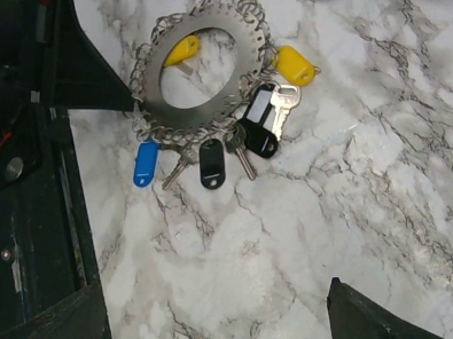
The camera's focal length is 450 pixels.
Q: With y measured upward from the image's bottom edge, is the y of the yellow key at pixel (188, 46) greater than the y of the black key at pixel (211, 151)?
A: Yes
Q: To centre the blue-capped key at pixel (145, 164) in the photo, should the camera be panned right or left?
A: Left
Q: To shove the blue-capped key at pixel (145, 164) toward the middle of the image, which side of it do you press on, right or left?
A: Left
